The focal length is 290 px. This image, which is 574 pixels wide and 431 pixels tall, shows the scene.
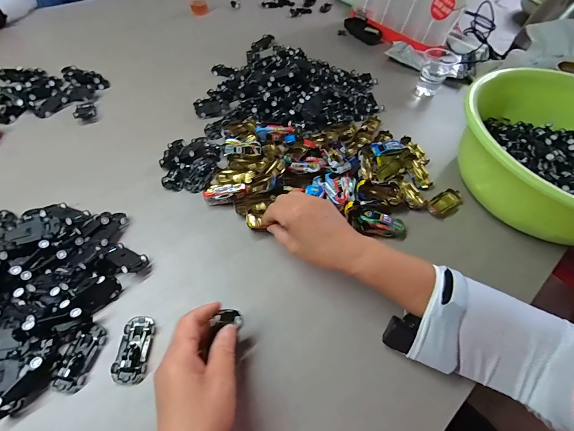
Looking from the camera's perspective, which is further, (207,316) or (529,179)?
(529,179)

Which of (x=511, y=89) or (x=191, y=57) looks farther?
(x=191, y=57)

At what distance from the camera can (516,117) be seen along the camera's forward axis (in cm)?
54.9

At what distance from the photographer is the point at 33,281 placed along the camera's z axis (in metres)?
0.330

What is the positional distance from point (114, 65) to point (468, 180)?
2.767 ft

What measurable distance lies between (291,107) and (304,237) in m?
0.313

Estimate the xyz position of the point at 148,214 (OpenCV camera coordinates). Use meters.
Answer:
(-0.200, -0.001, 0.420)

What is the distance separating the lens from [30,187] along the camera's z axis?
43.7 centimetres

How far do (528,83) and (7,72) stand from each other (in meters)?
0.931

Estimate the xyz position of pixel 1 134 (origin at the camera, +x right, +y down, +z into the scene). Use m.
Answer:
(-0.481, -0.136, 0.491)

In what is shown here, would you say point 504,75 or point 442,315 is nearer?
point 442,315

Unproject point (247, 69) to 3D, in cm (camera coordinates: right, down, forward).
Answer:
(-8.4, -31.2, 62.5)

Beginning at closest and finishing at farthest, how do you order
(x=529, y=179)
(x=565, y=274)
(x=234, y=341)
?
(x=234, y=341)
(x=529, y=179)
(x=565, y=274)

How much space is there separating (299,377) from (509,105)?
1.844 ft

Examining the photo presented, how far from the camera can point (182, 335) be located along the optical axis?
0.255 m

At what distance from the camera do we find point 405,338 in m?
0.315

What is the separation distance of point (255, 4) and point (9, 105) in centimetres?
68.8

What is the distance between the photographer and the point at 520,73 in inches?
18.02

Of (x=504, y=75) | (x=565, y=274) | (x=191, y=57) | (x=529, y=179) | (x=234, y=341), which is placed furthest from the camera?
(x=565, y=274)

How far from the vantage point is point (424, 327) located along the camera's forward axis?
30.2cm

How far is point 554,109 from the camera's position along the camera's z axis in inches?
19.53

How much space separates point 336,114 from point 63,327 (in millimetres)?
529

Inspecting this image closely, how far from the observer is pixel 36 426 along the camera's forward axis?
0.910ft
